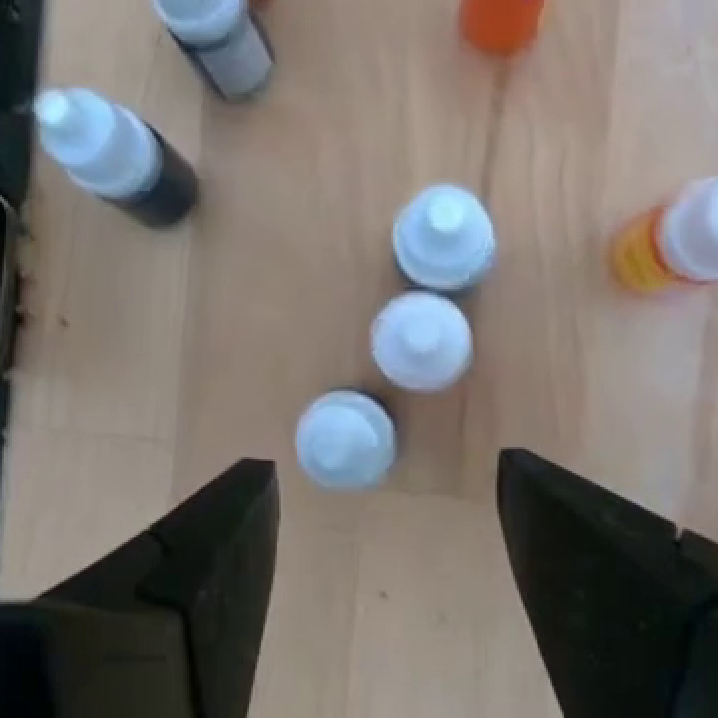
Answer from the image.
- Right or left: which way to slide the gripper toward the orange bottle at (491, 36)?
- Right
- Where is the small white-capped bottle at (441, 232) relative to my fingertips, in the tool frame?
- Right: 8 millimeters, then up: 39 millimeters, then forward: 10 millimeters
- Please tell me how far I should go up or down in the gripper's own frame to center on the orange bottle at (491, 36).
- Up: 73 millimeters
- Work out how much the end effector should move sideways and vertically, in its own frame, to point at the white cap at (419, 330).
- Right: 5 millimeters, then up: 23 millimeters
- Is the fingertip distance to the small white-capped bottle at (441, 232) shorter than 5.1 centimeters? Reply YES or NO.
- YES
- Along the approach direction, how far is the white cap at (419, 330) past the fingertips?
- Around 8 millimeters
